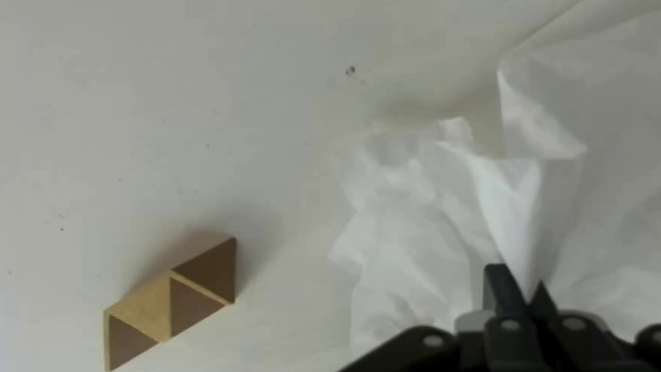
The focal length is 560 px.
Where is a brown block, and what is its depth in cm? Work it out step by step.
Position in the image: (192, 290)
Endpoints: (104, 341), (234, 266)
Size in the image = √((234 − 104)² + (341 − 266)²) = 150 px
Physical size ≈ 5.4 cm
Distance = focal length × physical size ÷ size in the image = 560 × 5.4 ÷ 150 = 20.2 cm
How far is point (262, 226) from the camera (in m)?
0.20
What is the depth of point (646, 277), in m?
0.17
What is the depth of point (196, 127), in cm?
19.4
